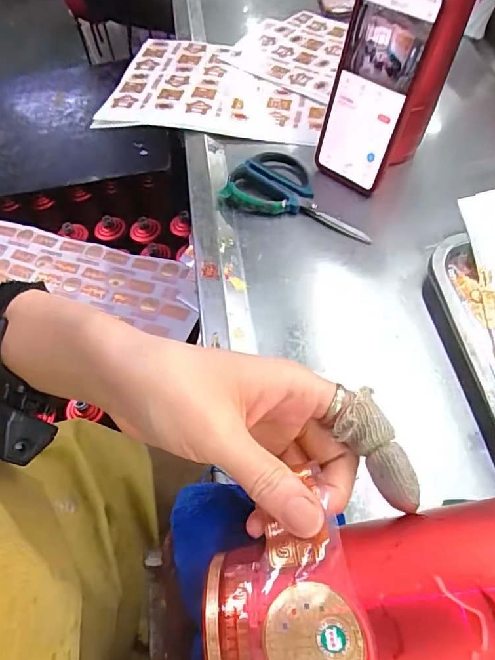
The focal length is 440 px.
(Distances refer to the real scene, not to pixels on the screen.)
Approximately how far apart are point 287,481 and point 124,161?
3.923 feet

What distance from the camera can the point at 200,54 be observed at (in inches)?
26.29

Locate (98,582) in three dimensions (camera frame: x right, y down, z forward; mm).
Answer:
(-110, 187, 308)

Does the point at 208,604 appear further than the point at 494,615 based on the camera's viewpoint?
Yes

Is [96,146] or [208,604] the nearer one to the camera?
[208,604]

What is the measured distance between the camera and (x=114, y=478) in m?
0.436

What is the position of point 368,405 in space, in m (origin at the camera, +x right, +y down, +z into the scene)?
(0.057, 0.037, 0.211)

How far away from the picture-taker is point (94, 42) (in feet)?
5.432

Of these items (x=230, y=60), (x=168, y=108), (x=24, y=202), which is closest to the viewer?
(x=168, y=108)

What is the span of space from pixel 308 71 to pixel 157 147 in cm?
61.4

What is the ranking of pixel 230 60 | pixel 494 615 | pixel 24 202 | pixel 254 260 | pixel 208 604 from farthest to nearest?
pixel 24 202, pixel 230 60, pixel 254 260, pixel 208 604, pixel 494 615

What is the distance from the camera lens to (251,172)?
50.0cm

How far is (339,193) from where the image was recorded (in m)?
0.501

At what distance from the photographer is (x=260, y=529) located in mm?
201

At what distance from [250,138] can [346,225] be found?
18.9 cm

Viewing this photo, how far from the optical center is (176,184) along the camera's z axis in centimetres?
118.6

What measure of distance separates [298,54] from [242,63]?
0.085 m

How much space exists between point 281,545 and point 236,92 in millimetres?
593

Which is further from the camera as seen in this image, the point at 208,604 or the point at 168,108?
the point at 168,108

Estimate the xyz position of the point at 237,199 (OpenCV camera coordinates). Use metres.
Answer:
(-0.012, -0.134, 0.483)

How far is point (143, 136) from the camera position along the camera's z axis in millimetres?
1176

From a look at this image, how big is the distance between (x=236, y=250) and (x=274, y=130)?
0.206 m

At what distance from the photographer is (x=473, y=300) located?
1.310 feet
